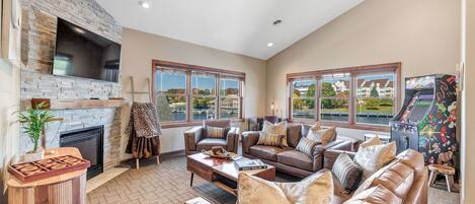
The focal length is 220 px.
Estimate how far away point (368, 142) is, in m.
2.531
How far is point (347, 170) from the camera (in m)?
2.113
